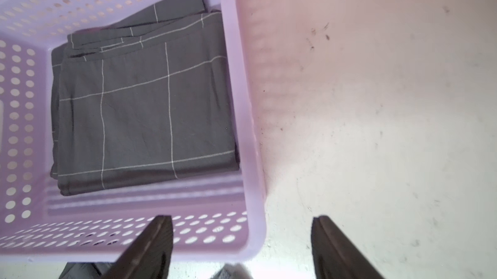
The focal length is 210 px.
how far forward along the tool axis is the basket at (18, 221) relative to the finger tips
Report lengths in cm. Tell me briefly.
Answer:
Approximately 10.9 cm.
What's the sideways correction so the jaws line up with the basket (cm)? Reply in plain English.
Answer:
28.6 cm to the left to line up with the basket.
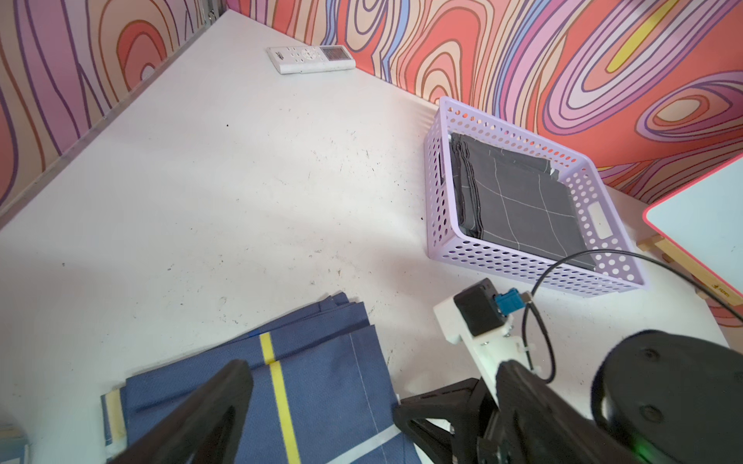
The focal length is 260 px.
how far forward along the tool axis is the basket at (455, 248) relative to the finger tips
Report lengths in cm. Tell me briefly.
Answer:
Approximately 22.3 cm.
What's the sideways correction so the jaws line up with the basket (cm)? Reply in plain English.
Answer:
10.7 cm to the right to line up with the basket.
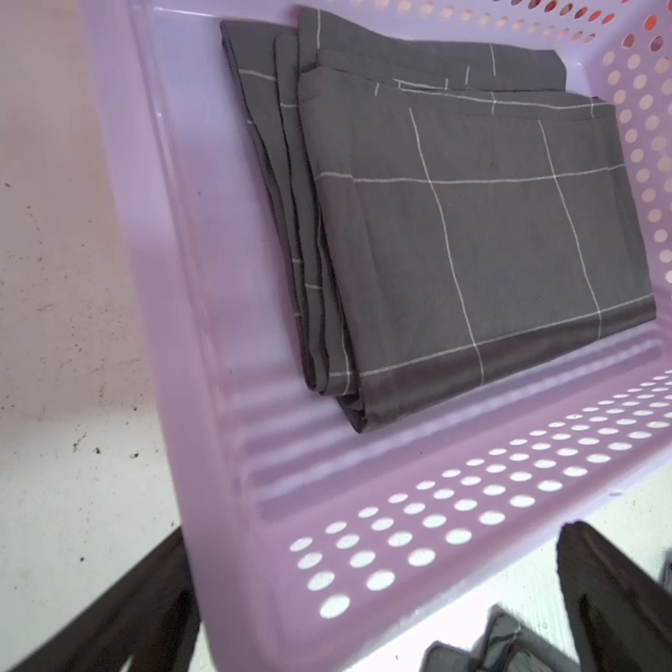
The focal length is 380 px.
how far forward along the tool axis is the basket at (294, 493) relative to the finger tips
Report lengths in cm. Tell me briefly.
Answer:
Approximately 5.7 cm.
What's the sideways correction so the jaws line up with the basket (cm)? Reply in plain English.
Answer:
3.9 cm to the left to line up with the basket.
